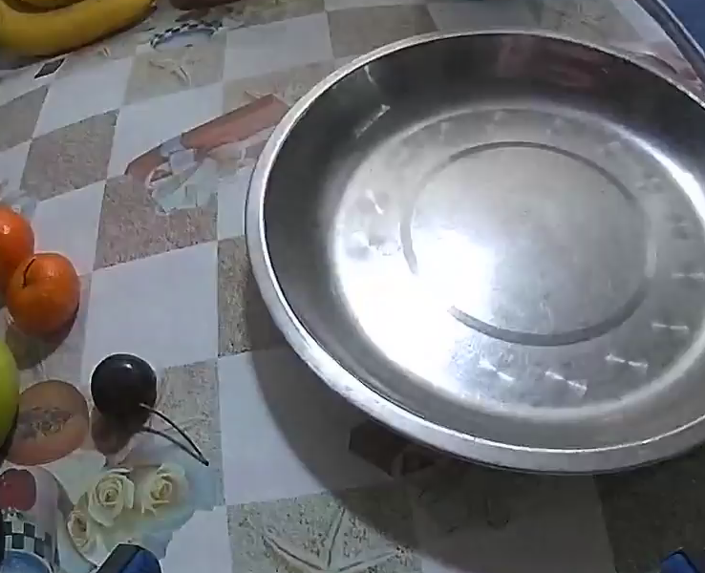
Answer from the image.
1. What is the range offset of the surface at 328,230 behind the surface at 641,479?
0.076 m
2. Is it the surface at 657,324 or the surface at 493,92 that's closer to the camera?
the surface at 657,324
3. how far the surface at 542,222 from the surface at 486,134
0.061 m
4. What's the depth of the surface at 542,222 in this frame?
0.253 m
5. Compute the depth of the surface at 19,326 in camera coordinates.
0.242 m
